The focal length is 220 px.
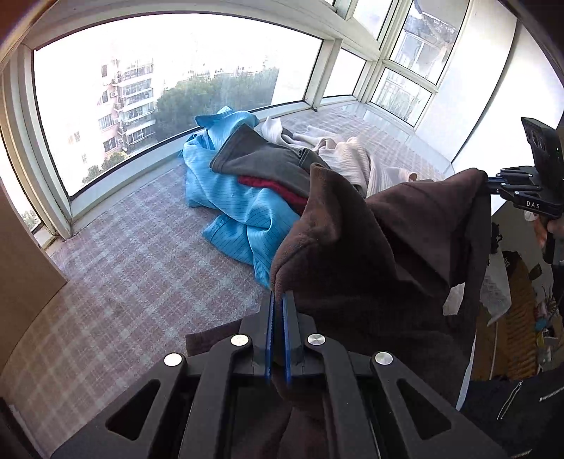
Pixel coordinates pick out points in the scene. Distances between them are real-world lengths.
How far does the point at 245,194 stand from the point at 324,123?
61.5 centimetres

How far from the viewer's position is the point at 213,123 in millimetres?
365

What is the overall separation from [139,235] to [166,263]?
7.5cm

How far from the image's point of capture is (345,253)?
14.1 centimetres

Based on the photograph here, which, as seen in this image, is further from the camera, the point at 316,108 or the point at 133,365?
the point at 316,108

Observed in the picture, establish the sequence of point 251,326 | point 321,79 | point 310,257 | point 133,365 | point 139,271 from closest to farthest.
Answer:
point 251,326, point 310,257, point 133,365, point 139,271, point 321,79

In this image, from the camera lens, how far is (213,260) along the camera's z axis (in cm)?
31.4

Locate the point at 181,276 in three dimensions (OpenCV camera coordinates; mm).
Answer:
(-141, 53, 287)

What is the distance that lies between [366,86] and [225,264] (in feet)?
5.181

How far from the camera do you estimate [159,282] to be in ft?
0.891

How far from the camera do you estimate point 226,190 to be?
306mm

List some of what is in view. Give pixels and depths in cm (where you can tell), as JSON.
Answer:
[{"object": "blue striped garment", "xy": [243, 215], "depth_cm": 29.4}, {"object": "grey garment", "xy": [267, 165], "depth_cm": 30.5}, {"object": "checked cover", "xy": [116, 254], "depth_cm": 27.2}, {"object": "wide bay window", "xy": [169, 102]}, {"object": "brown fleece garment", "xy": [370, 254], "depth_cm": 14.6}]

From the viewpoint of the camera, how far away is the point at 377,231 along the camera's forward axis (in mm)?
142

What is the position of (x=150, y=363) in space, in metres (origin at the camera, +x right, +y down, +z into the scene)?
(-0.162, 0.155, 0.205)

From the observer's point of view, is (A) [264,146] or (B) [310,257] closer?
(B) [310,257]

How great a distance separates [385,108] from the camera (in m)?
1.267

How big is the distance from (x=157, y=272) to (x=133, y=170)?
23.9 cm

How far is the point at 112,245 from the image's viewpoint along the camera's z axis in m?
0.277
